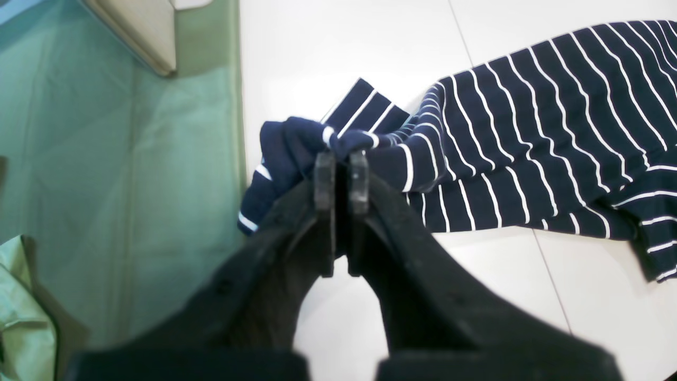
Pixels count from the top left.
Input: What's the z-distance of the t-shirt at [528, 132] from the camera?
Output: Approx. 32.1 centimetres
